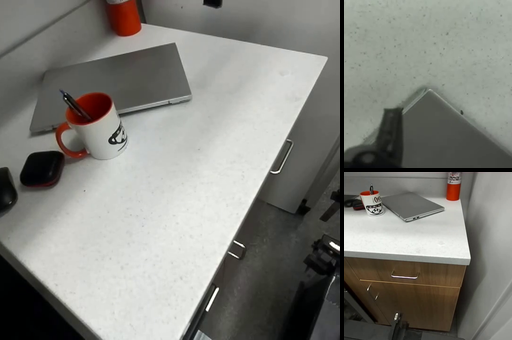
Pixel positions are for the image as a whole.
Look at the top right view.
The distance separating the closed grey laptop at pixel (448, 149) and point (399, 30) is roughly 15.5 centimeters.
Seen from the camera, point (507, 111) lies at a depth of 42.8 centimeters.
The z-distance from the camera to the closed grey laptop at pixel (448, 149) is 41.9 centimeters.
